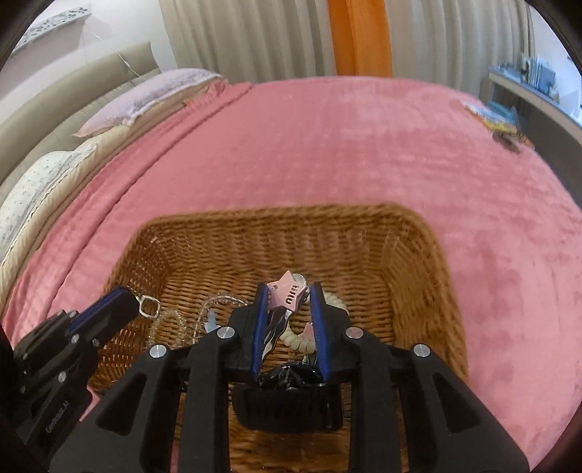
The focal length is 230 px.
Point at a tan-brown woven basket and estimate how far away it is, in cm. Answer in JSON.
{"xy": [378, 257], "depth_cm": 17.9}
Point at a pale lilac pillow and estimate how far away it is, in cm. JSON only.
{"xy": [132, 104], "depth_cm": 58.0}
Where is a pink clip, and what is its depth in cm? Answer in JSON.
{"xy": [286, 291], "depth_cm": 12.1}
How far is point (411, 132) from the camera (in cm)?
37.6
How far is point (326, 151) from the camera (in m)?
0.355
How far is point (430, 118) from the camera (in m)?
0.427
